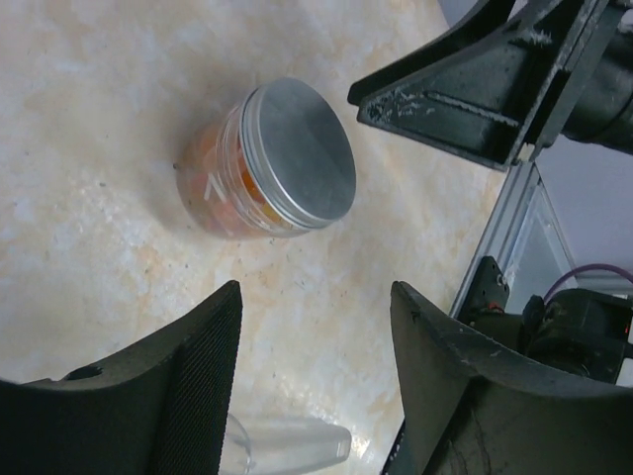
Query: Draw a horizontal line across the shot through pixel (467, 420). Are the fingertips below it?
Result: No.
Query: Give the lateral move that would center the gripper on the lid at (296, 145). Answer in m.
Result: Just about 0.011m left.
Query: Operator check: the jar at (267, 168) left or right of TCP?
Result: Looks like left.
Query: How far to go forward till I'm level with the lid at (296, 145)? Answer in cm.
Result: 9.9cm more.
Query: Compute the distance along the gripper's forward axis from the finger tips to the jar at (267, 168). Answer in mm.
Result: That'd be 77mm.
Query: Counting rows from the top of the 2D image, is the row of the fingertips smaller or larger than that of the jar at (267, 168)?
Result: The row number is larger for the fingertips.
